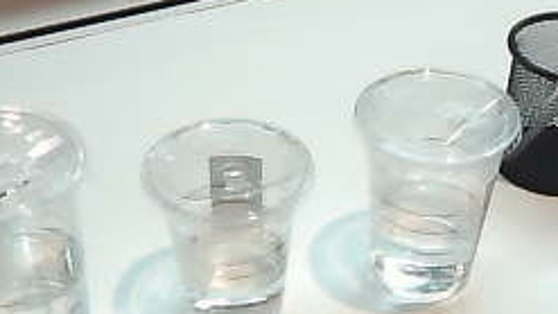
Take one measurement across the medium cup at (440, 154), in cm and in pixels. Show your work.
Actual span ≈ 13.9 cm
Opposite edges: (432, 72), (456, 292)
Apparent span = √((456 − 432)² + (292 − 72)²) = 221 px
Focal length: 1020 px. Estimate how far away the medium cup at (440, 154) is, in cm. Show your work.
Depth = focal length × actual span ÷ apparent span = 1020 × 13.9 ÷ 221 = 64.2 cm
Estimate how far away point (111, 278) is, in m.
0.662
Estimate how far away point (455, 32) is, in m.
0.903
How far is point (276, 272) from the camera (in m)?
0.604
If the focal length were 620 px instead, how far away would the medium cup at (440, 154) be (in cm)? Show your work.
Depth = focal length × actual span ÷ apparent span = 620 × 13.9 ÷ 221 = 39.0 cm
